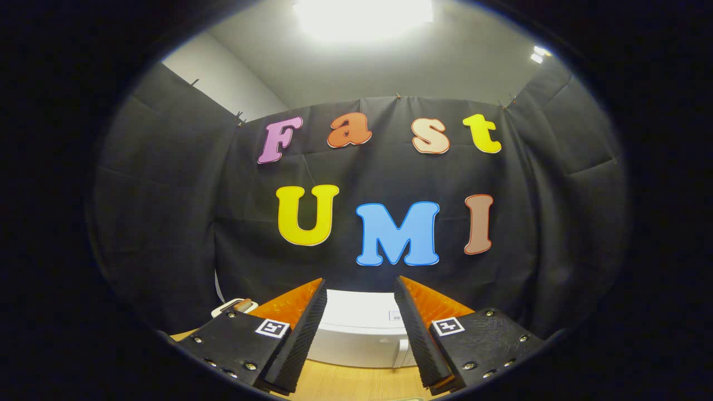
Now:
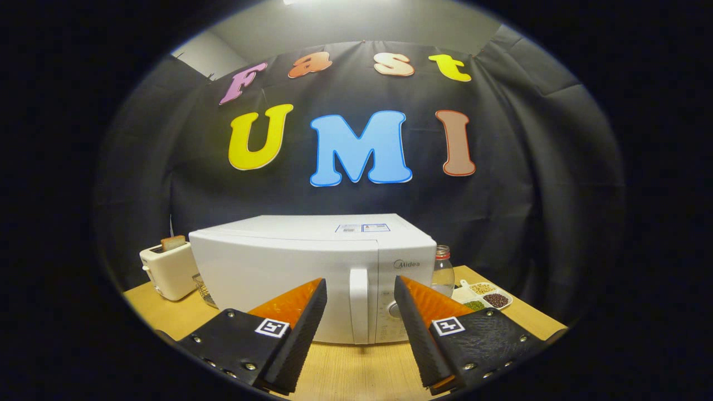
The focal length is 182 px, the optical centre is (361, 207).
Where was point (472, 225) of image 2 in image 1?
[481, 290]
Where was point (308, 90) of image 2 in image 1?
[350, 169]
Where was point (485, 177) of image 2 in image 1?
[498, 251]
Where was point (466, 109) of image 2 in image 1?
[492, 189]
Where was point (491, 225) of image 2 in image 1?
[496, 288]
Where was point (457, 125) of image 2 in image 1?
[482, 208]
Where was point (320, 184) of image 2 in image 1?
[365, 263]
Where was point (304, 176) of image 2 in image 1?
[352, 256]
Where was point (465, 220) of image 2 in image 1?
[476, 287]
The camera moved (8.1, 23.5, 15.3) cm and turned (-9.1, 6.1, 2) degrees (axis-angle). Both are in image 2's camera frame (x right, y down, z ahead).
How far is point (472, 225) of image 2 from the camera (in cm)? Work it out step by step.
Same point in image 1: (481, 290)
Lens distortion: too large to triangulate
Depth by eye ≈ 58.7 cm
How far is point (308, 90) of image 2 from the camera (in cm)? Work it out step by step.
Same point in image 1: (350, 169)
Lens distortion: too large to triangulate
Depth by eye ≈ 56.8 cm
